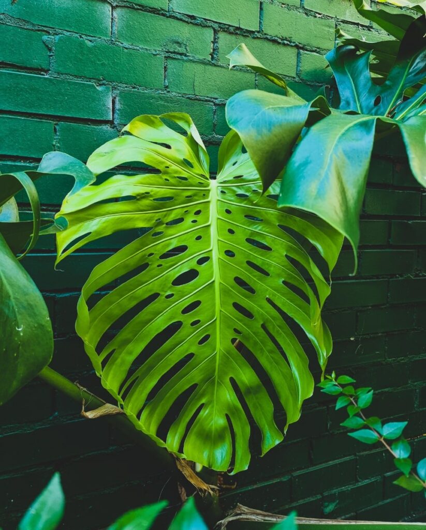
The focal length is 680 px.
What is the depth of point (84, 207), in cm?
105.9
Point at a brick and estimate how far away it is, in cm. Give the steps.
Position in the image: (107, 62)
Edges: (55, 52), (162, 73)
Apparent span = √((162 − 55)² + (73 − 52)²) = 109 px
Physical span ≈ 21.0 cm
Distance from the camera = focal length × physical span / apparent span = 680 × 21.0 / 109 = 131.0 cm
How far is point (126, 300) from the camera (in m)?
1.136
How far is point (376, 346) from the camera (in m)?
1.649
